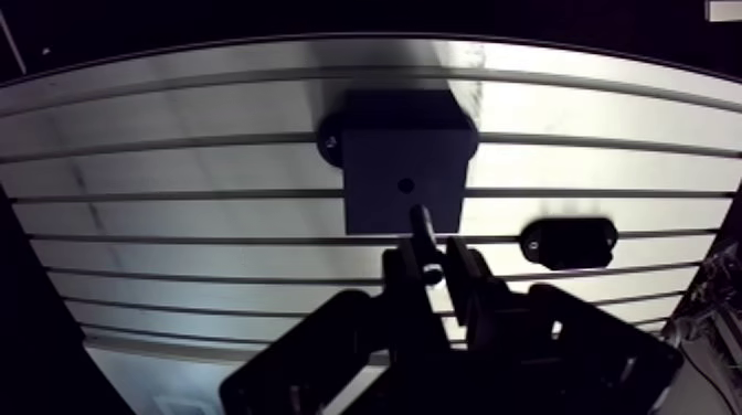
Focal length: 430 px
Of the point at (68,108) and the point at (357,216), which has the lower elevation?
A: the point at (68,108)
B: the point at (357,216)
A
